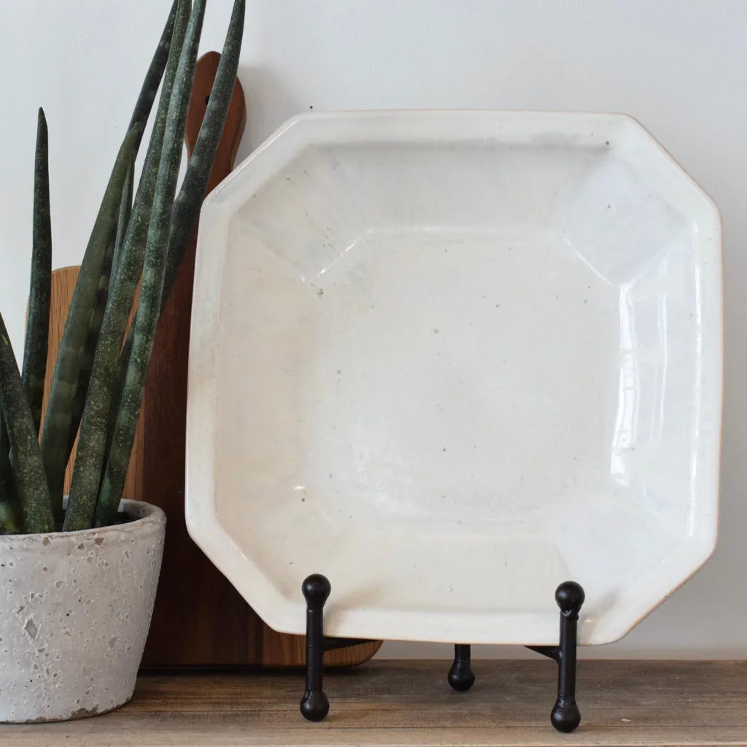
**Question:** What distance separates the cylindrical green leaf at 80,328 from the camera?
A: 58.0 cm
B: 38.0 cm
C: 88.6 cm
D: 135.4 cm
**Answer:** A

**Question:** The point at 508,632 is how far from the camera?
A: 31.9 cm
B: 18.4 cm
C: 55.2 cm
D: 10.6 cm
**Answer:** C

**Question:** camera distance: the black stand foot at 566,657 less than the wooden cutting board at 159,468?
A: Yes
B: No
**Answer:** A

